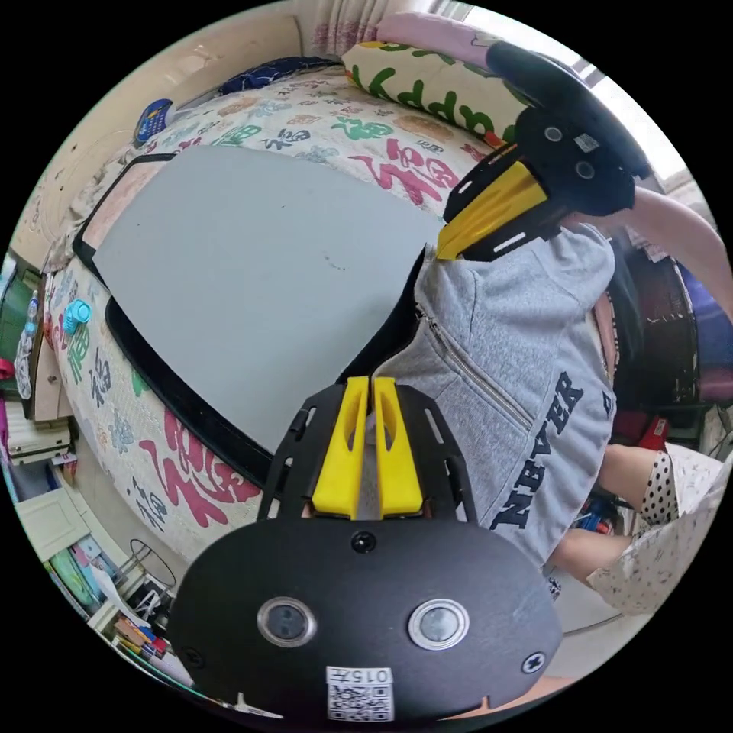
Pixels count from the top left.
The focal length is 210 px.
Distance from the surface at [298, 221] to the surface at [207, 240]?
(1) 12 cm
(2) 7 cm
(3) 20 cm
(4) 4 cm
3
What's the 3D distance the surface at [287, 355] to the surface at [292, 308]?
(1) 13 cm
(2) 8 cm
2
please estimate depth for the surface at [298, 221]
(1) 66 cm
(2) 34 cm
2
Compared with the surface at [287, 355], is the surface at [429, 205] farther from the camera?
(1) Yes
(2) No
1
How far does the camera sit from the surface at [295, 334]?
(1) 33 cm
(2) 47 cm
1
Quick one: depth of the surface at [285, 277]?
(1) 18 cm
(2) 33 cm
2
